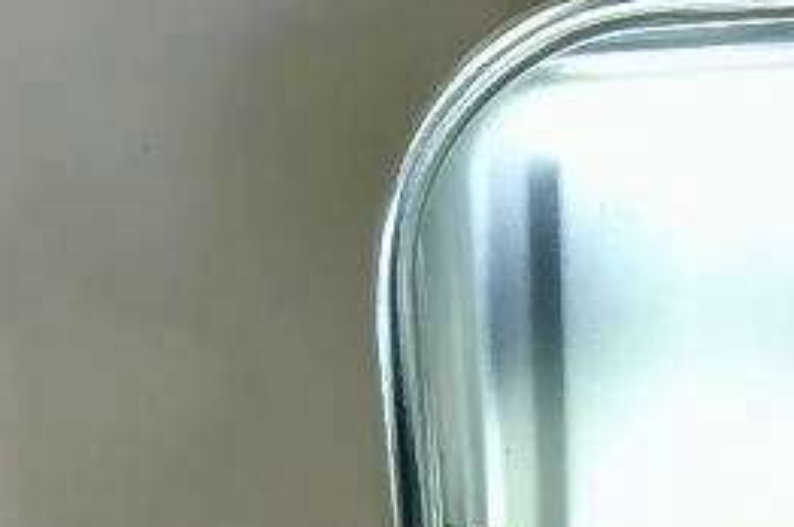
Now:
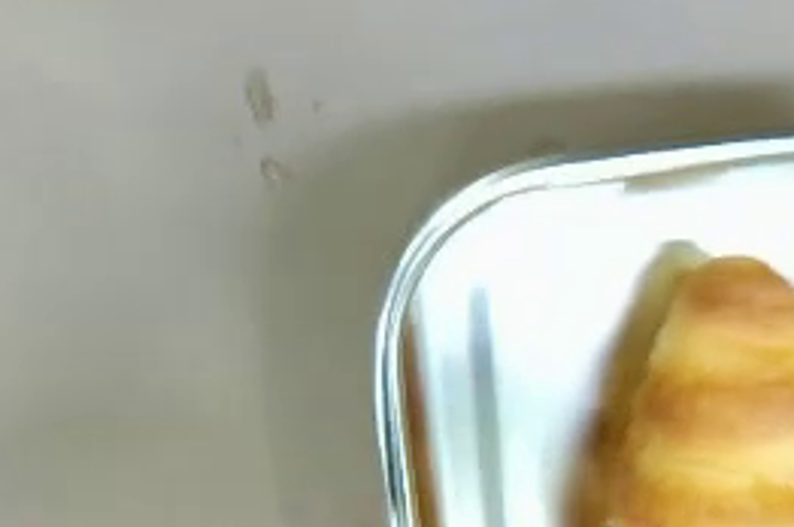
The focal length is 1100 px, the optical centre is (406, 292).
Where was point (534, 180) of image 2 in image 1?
moved
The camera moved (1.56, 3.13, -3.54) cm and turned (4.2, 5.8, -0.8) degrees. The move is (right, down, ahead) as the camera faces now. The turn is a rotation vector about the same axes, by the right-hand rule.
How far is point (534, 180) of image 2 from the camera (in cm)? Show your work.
In image 1: it moved, so can't triangulate
Estimated depth ≈ 18.3 cm
